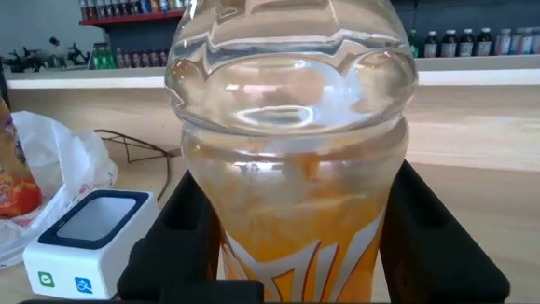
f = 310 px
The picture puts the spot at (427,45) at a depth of 1584 millimetres.
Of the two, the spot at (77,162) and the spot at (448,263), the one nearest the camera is the spot at (448,263).
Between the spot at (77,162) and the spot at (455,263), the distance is 532 millimetres.
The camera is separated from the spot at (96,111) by 777 millimetres.
